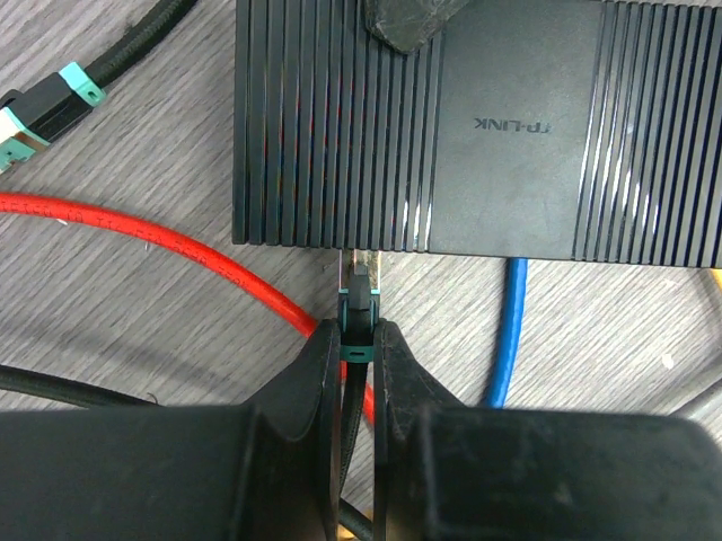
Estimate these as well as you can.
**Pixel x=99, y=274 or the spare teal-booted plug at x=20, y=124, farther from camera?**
Pixel x=99, y=274 lies farther out.

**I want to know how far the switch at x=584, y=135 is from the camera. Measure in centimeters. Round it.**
Around 12cm.

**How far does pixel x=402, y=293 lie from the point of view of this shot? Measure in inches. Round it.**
Its depth is about 6in.

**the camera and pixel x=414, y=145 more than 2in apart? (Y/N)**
Y

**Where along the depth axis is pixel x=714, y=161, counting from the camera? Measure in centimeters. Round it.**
Maybe 12cm.

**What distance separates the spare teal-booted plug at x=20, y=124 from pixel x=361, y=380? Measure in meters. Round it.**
0.11m or so.

